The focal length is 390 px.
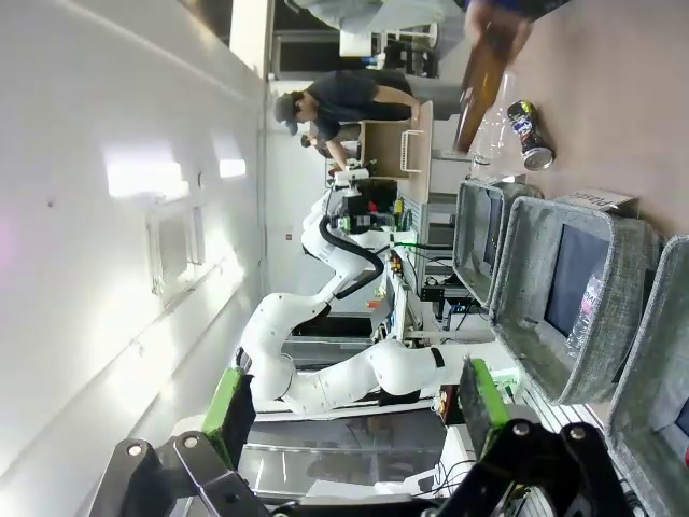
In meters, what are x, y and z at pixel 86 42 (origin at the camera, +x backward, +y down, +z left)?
(-1.571, -1.235, 1.433)

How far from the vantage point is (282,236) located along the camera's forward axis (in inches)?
204.14

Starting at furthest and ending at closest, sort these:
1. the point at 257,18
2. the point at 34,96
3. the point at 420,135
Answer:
the point at 257,18, the point at 420,135, the point at 34,96

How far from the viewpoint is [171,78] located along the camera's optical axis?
2.664m

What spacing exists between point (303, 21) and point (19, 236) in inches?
196.93

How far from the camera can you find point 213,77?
3545mm

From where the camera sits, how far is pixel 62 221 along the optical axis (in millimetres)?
1584

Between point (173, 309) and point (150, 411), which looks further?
point (173, 309)

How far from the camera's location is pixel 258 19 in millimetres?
4550

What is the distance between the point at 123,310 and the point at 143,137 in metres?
1.183

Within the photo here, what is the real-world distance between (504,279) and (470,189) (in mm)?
356

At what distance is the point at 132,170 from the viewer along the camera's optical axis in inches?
88.67

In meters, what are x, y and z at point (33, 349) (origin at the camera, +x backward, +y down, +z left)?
(-1.335, 0.378, 1.402)

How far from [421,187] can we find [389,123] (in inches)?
20.72

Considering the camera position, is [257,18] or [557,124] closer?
[557,124]

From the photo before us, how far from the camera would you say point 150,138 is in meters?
2.436

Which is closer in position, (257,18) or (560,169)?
(560,169)

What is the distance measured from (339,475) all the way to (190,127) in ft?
11.502

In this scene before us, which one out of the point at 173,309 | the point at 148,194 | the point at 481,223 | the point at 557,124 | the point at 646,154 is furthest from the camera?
the point at 173,309

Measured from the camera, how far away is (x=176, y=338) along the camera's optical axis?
2.844 metres

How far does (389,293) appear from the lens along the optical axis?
9.694 ft

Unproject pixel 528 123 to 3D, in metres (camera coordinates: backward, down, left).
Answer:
(-0.608, -0.251, -0.323)

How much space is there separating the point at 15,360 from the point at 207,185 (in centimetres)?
260.7
